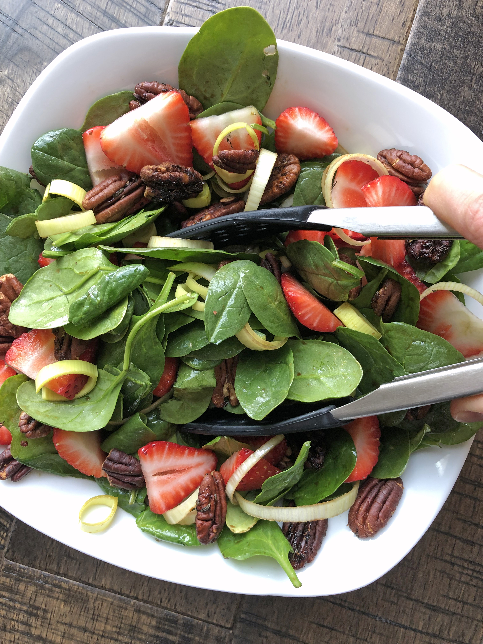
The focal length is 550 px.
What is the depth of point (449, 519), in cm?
31.9
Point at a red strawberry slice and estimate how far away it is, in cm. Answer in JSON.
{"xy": [151, 134], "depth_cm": 26.7}
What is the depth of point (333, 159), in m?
0.287
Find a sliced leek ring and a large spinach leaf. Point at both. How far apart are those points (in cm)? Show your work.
Sliced leek ring: pixel (178, 243), depth ~ 26.9 cm
Large spinach leaf: pixel (322, 371), depth ~ 26.4 cm
Difference in the image plane ~ 9.3 cm
Depth difference = 26.9 - 26.4 = 0.5 cm
Straight-line distance = sqrt(difference in the image plane**2 + depth difference**2) = sqrt(9.3**2 + 0.5**2) = 9.3 cm
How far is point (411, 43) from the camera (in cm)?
31.7
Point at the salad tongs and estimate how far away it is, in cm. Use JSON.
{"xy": [320, 221], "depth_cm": 24.6}
